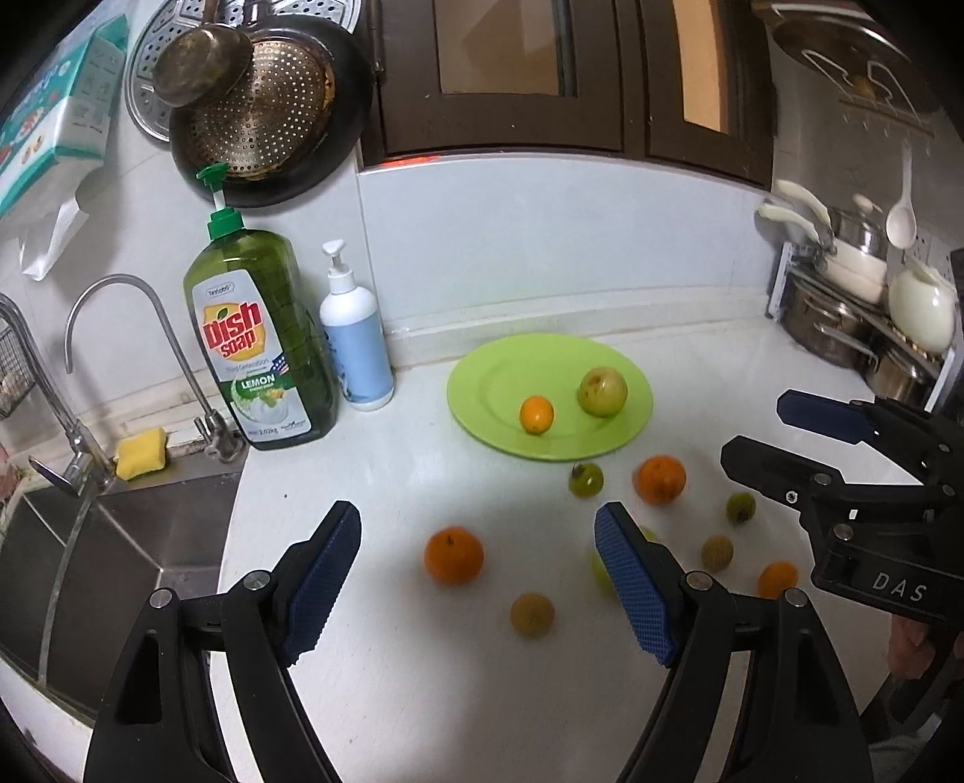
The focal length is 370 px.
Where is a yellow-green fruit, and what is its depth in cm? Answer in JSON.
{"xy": [717, 547], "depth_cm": 21.7}
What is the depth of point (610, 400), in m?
0.34
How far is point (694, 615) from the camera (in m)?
0.06
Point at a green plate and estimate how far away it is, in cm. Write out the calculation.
Location: (490, 384)
Edges: (448, 385), (651, 409)
Size in pixels = √((651 - 448)² + (409 - 385)²) = 204 px
Actual size ≈ 21.6 cm
Depth = focal length · actual size / size in pixels = 370 · 21.6 / 204 = 39.2 cm
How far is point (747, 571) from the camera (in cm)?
21.4
